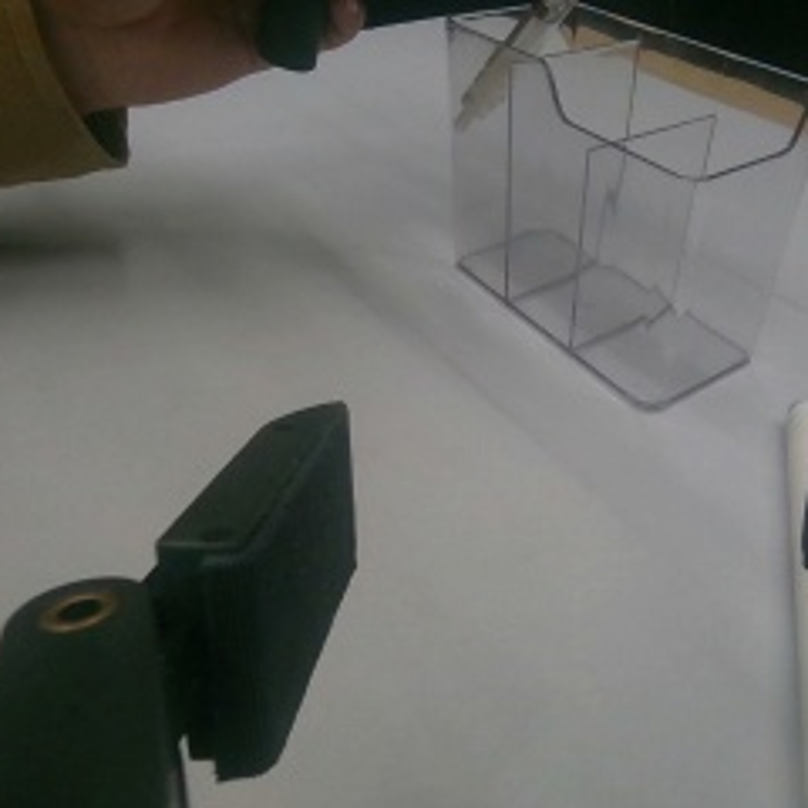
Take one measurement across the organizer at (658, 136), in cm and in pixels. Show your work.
Actual span: about 12.8 cm
Edges: (455, 154), (778, 260)
Span in the image = sqrt((778 - 455)^2 + (260 - 154)^2) = 340 px
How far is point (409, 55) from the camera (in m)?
0.57
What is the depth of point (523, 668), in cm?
18.3
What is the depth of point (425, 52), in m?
0.57
